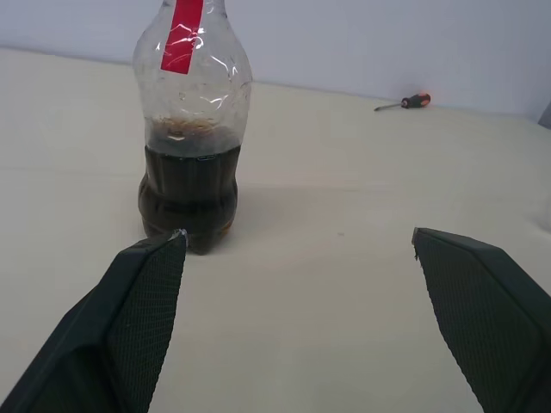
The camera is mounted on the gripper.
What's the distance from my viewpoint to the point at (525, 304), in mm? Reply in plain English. Its depth is about 62 mm.
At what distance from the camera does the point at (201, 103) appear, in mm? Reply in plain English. It's 180 mm away.
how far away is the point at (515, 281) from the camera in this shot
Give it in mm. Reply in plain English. Its depth is about 66 mm.
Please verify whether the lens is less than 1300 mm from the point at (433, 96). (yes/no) Yes.
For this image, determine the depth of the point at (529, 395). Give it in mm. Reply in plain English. I'd estimate 61 mm.
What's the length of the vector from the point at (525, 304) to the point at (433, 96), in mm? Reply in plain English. Looks like 672 mm.
